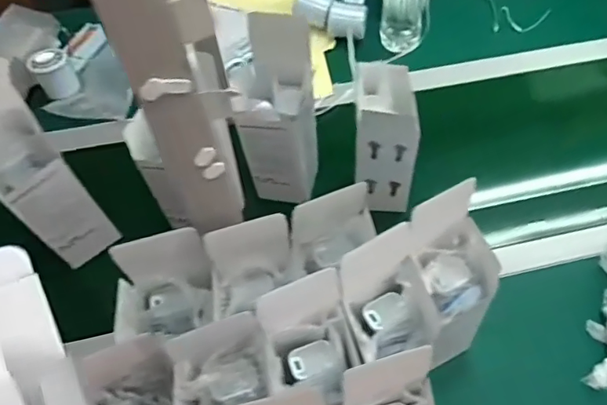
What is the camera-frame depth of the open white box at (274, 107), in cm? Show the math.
Edges: (267, 12), (282, 202)
Real span across the view ≈ 23.6 cm
Span in the image = √((282 − 267)² + (202 − 12)²) = 191 px
Focal length ≈ 530 px
Distance from the camera = focal length × real span ÷ span in the image = 530 × 23.6 ÷ 191 = 65.5 cm
